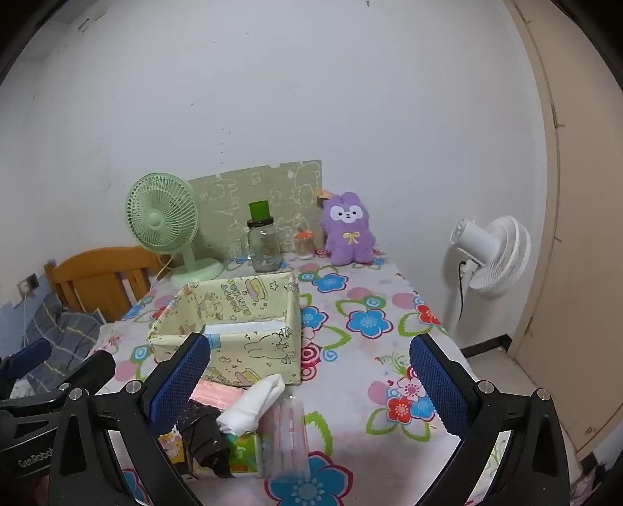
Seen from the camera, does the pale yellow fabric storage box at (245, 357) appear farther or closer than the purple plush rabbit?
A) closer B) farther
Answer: A
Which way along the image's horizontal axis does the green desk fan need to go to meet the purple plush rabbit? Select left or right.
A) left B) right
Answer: B
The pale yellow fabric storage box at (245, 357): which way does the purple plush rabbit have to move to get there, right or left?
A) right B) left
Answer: B
